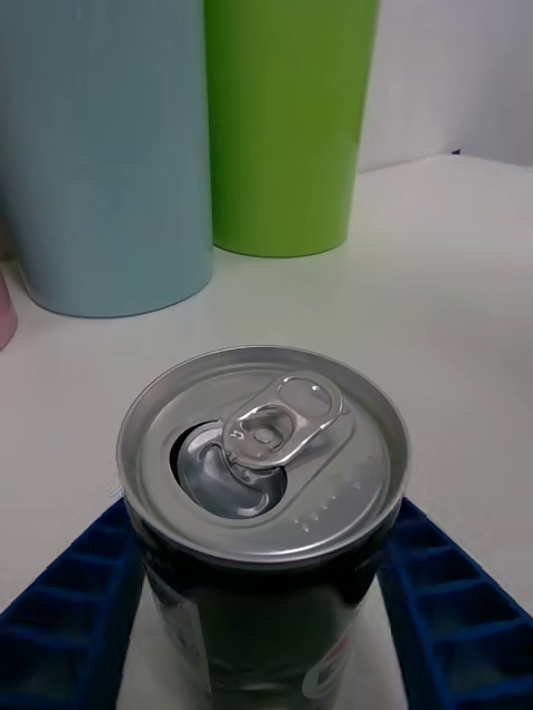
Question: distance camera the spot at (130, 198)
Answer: about 26.9 centimetres

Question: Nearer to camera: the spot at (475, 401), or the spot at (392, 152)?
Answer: the spot at (475, 401)

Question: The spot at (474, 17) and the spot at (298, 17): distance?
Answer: about 53.0 centimetres

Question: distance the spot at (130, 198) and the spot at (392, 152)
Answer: about 53.9 centimetres

